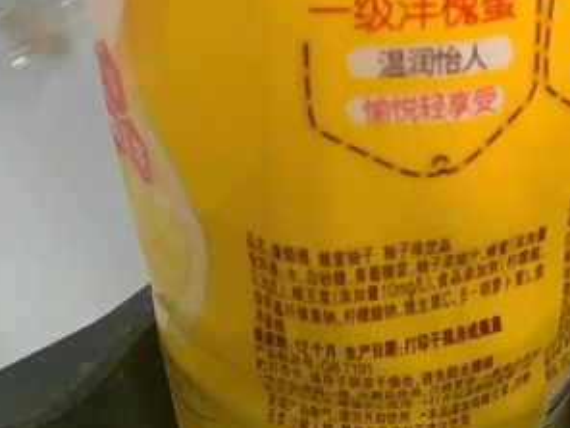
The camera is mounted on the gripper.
In this picture, how far from the camera is pixel 51,122? Answer: about 39.8cm
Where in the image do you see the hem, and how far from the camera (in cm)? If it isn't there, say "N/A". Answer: N/A
For this image, determine the depth of the yellow bottle at pixel 366,101. If it isn't there, say "N/A". Answer: about 7.0cm
